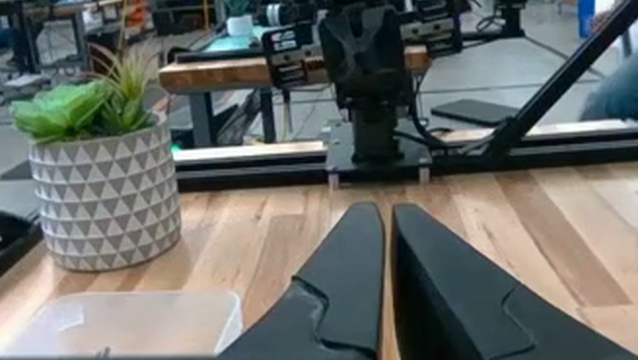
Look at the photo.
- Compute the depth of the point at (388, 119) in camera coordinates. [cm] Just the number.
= 76.4
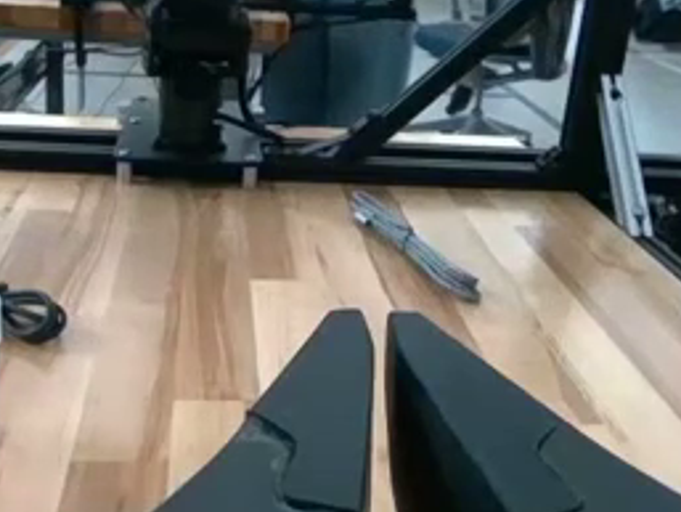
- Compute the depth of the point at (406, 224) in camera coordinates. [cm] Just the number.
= 67.0
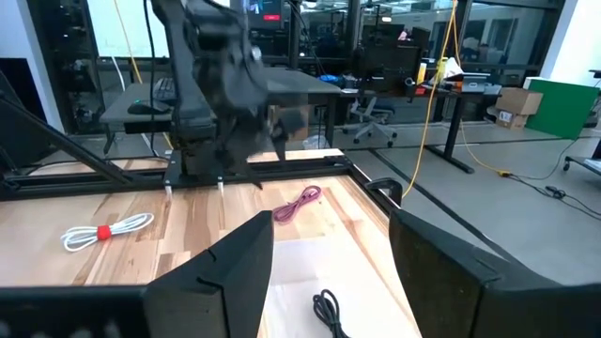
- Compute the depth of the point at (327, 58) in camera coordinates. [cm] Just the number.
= 340.1
